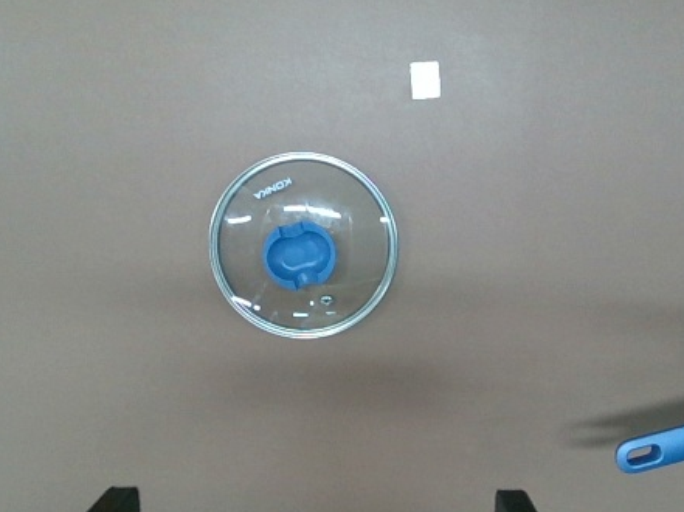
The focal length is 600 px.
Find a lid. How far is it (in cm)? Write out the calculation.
Location: (306, 245)
Edges: (210, 245), (396, 245)
Apparent size = 396 - 210 = 186 px
Real size ~ 17.0 cm
Depth = focal length * real size / apparent size = 600 * 17.0 / 186 = 54.8 cm
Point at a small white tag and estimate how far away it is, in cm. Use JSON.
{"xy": [425, 83], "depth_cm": 52.8}
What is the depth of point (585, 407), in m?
0.582
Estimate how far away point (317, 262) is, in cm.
50.3
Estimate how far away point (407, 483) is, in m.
0.597
